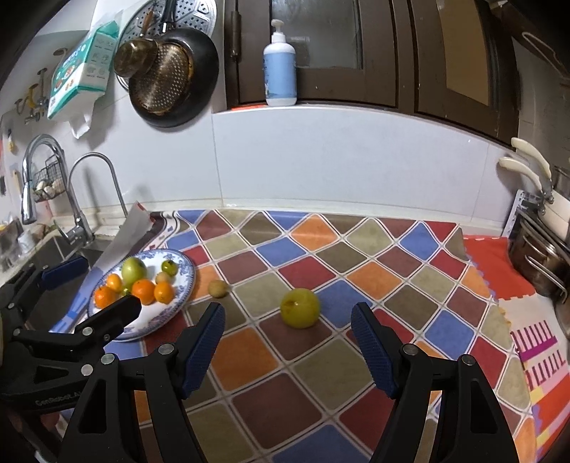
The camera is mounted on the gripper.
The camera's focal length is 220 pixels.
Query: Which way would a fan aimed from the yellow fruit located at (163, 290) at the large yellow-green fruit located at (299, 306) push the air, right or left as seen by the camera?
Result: Right.
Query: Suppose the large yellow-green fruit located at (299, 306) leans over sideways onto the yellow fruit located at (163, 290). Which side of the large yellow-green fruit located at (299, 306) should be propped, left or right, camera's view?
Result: Left.
